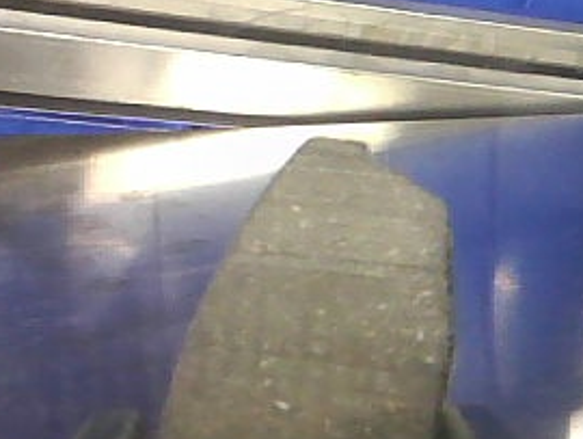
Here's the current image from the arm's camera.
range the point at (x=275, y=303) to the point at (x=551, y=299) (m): 0.45
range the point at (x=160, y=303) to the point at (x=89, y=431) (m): 0.40
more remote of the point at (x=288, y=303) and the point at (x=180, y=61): point at (x=180, y=61)
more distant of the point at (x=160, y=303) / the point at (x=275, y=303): point at (x=160, y=303)
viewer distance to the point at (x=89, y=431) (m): 0.11
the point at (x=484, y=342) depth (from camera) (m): 0.52
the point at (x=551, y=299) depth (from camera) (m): 0.56
